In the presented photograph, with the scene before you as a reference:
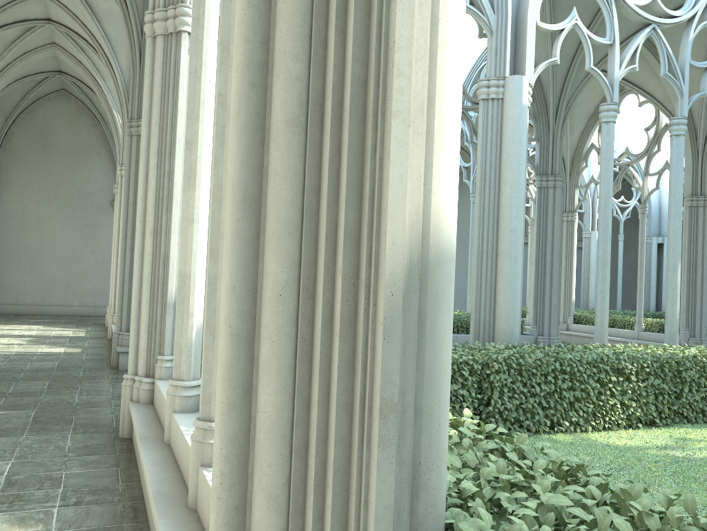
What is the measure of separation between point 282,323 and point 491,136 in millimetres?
6326

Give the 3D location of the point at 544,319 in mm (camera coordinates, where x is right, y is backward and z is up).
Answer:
(4125, -13229, -1171)

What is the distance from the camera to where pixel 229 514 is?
1537 millimetres

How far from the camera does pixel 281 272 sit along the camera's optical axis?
1502 mm

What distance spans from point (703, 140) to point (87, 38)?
15.3 meters

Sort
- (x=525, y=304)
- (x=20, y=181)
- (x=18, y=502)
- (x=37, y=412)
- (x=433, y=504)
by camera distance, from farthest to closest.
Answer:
(x=525, y=304), (x=20, y=181), (x=37, y=412), (x=18, y=502), (x=433, y=504)

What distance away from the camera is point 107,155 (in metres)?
21.8

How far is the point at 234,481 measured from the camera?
1541 millimetres

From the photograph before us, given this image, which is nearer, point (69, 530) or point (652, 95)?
point (69, 530)

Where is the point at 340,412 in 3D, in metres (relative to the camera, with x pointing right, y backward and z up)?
(-0.03, -1.42, -0.34)

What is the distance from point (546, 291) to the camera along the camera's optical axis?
13230 millimetres

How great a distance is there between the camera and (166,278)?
223 inches

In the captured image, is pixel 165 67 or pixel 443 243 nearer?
pixel 443 243

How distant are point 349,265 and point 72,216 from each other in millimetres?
22234

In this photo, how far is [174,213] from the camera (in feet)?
18.6

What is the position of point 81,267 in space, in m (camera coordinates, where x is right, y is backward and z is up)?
(-9.51, -21.42, -0.06)

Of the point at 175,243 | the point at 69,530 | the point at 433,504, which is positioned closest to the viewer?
the point at 433,504

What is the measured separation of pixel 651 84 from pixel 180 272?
14975mm

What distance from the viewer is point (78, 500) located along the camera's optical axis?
412 centimetres

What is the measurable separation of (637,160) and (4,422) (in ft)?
54.0

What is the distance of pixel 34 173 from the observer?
68.5 ft

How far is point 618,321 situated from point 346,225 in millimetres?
18261

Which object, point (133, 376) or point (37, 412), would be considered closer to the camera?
point (133, 376)
